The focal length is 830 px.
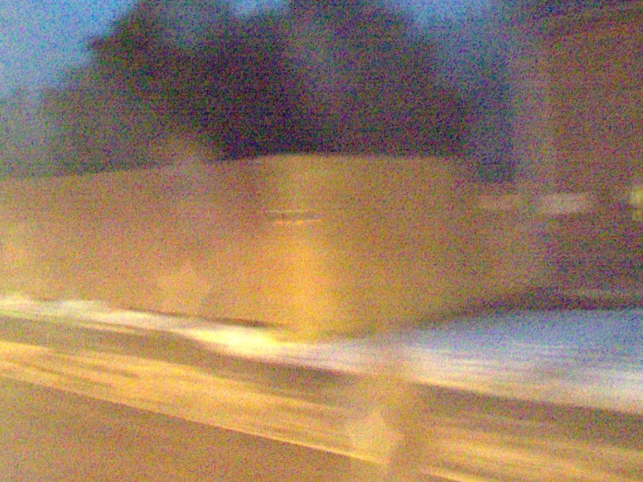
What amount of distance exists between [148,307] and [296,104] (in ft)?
33.3

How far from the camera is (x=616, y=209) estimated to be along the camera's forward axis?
39.3 ft

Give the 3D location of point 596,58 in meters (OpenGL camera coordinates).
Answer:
(3.83, 2.50, -11.93)

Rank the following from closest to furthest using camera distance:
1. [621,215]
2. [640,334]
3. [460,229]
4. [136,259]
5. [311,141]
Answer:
[640,334]
[136,259]
[460,229]
[621,215]
[311,141]

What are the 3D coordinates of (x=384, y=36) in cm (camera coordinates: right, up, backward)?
(156, 494, -2065)

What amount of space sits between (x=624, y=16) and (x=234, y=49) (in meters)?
8.17

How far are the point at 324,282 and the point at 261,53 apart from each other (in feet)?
32.9

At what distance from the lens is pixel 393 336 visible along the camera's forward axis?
31.9ft

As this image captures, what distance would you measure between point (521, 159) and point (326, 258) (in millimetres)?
4523

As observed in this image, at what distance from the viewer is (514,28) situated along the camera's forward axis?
476 inches

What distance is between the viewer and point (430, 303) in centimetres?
1044

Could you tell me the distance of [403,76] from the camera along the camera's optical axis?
835 inches

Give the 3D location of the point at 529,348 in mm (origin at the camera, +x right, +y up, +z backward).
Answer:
(2001, -1003, -8287)

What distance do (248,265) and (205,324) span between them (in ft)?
3.20

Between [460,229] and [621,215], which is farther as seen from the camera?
[621,215]

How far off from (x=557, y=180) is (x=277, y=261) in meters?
5.47

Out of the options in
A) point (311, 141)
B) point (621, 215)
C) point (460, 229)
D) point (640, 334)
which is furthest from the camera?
point (311, 141)

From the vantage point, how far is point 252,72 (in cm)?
1696

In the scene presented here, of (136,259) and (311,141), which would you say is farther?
(311,141)

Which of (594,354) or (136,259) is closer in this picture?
(594,354)

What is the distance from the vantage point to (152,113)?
14993 mm

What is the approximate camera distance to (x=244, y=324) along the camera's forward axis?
905cm

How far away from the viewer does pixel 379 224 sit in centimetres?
979
